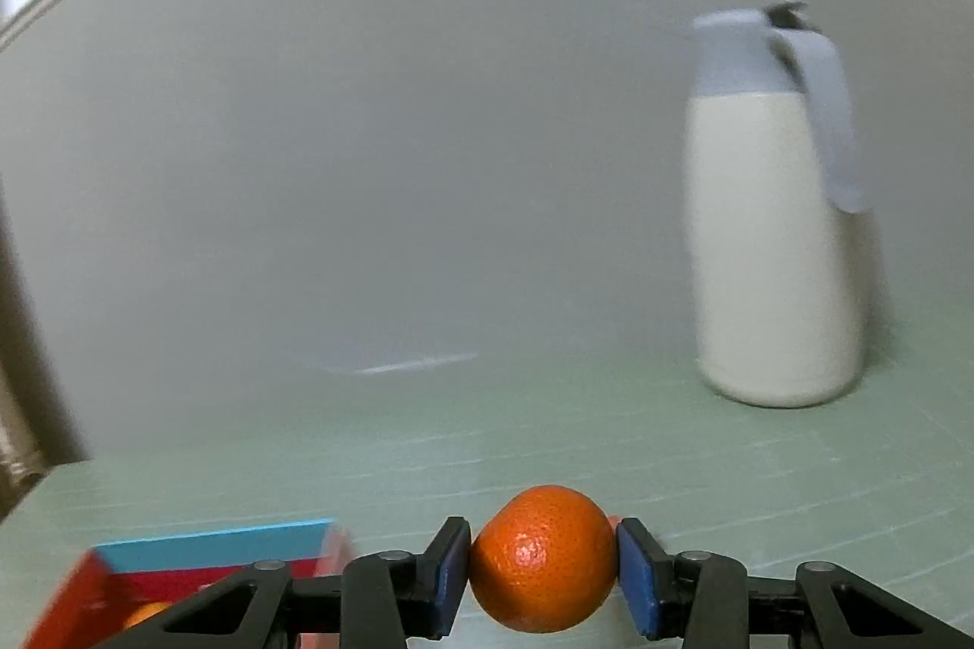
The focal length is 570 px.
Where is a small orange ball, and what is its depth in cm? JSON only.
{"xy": [542, 564], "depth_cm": 12.8}
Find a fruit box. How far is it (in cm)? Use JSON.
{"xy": [119, 577], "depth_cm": 23.9}
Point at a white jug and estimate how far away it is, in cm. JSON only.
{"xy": [773, 177], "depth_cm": 30.0}
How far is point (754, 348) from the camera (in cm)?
35.7
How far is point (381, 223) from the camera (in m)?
0.44
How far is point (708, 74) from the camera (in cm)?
30.5
